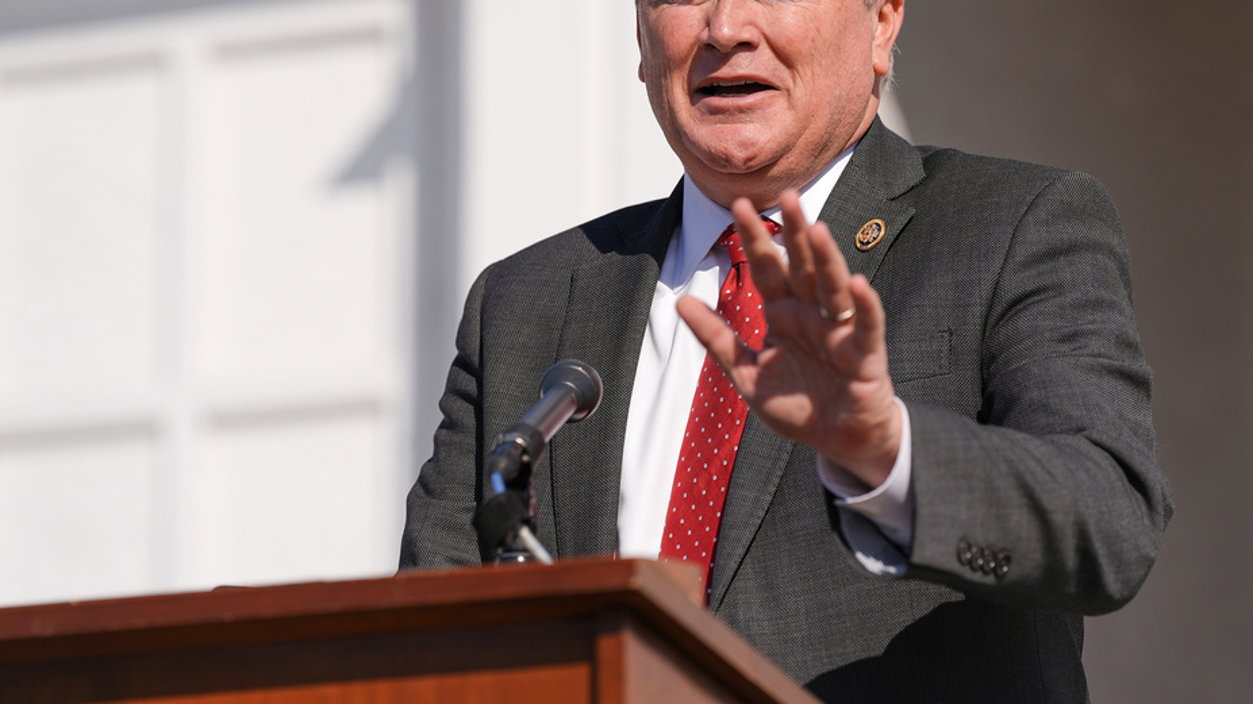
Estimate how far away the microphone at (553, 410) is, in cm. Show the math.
Edges: (593, 368), (488, 480)
Physical size parallel to the image plane: about 9.3 cm
Size in pixels = sqrt((593 - 488)^2 + (480 - 368)^2) = 154 px
Focal length: about 5510 px
Depth = focal length * physical size / size in pixels = 5510 * 9.3 / 154 = 332.7 cm
